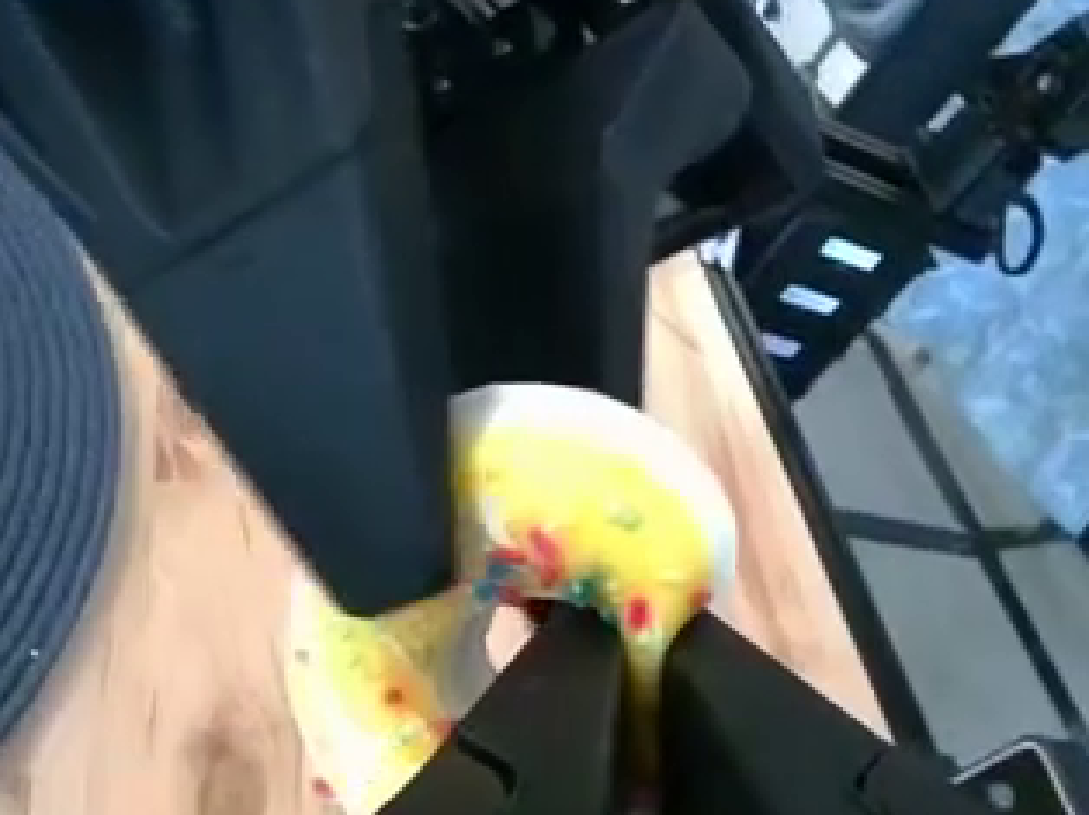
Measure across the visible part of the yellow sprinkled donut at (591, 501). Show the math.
Actual span ≈ 4.6 cm
Edges: (292, 651), (723, 498)
Span in the image = √((723 − 292)² + (651 − 498)²) = 457 px
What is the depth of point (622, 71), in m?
0.137
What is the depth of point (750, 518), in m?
0.471
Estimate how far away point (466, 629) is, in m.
0.109
